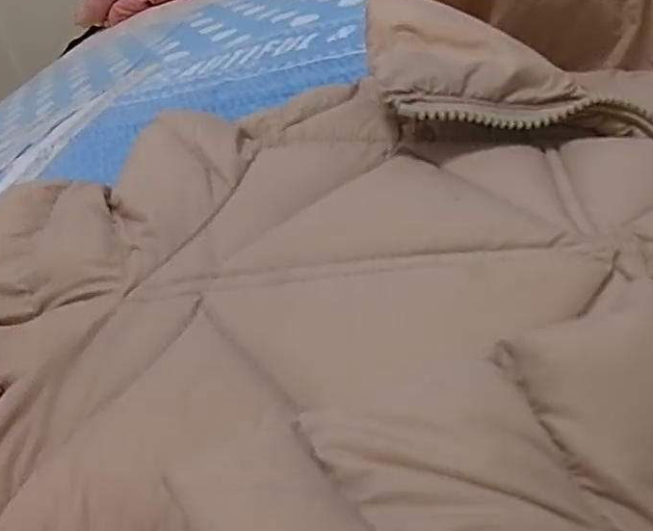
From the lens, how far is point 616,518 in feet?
0.263

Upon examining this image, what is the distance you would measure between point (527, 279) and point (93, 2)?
1369 mm

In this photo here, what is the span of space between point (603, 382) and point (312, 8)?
0.573 metres

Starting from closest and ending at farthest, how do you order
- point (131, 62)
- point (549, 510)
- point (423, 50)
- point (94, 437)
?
1. point (549, 510)
2. point (94, 437)
3. point (423, 50)
4. point (131, 62)

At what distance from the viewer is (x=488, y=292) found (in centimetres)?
13.1

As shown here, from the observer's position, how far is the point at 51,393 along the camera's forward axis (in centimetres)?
14.6

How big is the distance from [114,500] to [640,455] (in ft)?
0.347

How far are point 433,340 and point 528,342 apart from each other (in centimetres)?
2.3

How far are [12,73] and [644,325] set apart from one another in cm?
242.1

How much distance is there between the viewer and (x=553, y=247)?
0.142 meters

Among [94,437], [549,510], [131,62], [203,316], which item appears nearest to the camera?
[549,510]

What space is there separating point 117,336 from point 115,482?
5.0 centimetres

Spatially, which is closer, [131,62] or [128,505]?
[128,505]

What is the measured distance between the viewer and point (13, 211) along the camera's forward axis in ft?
0.781

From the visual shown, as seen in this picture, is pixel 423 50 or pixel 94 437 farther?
pixel 423 50

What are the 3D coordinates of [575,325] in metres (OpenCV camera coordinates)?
(0.048, 0.011, 0.108)

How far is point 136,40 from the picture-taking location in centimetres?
82.2

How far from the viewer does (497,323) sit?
12.2 cm

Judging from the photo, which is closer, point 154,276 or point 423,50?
point 154,276

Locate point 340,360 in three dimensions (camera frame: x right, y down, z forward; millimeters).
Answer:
(3, 20, 126)

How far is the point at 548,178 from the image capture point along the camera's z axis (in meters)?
0.176

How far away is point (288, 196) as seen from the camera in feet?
0.642

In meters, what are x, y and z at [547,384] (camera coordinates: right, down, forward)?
(0.039, 0.021, 0.098)
